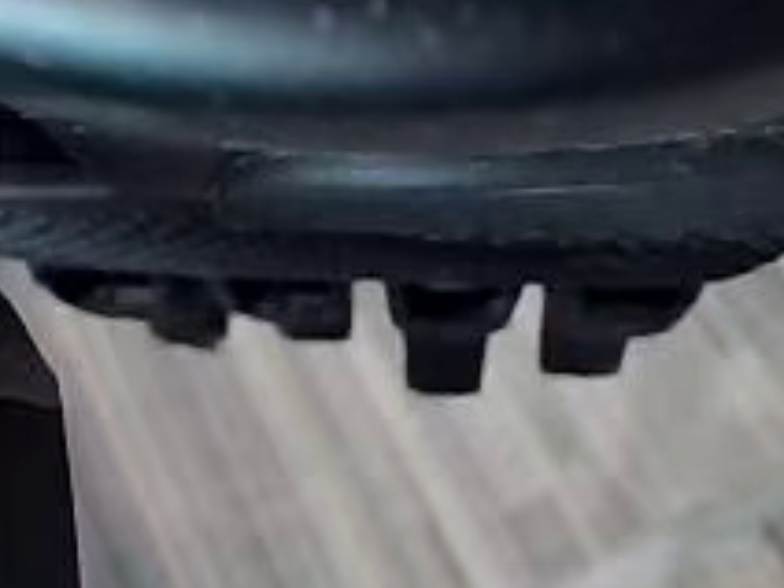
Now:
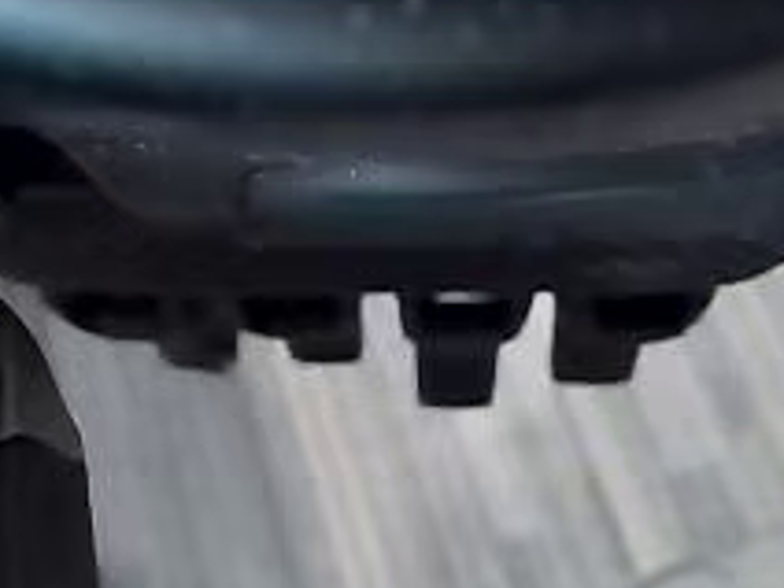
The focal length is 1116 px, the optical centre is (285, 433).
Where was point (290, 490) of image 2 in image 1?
[147, 578]
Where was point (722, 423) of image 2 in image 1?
[543, 452]
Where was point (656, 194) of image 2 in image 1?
on the gripper
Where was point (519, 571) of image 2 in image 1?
out of view
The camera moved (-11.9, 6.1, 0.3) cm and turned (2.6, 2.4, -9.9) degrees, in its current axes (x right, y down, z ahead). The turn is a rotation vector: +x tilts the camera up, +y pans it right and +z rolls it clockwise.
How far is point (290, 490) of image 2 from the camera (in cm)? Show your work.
In image 1: (147, 578)
Lens distortion: small
With the camera's turn undone = (147, 578) rotated by (-2.6, -2.4, 9.9) degrees = (71, 600)
Disparity in x = 71 − 290 = -219 px
Pixels from centre = 71 − 285 = -214 px
Depth = (focal length × move right − pixels from centre × move ahead) / disparity = (1116 × (-11.9) − (-214) × 0.3) / (-219) = (-13280.4 − (-64.2)) / (-219) = -13216.2 / (-219) = 60.3 cm
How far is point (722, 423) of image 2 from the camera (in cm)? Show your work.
In image 1: (543, 452)
Lens distortion: small
With the camera's turn undone = (543, 452) rotated by (-2.6, -2.4, 9.9) degrees = (484, 542)
Disparity in x = 484 − 722 = -238 px
Pixels from centre = 484 − 285 = 199 px
Depth = (focal length × move right − pixels from centre × move ahead) / disparity = (1116 × (-11.9) − 199 × 0.3) / (-238) = (-13280.4 − 59.7) / (-238) = -13340.1 / (-238) = 56.1 cm
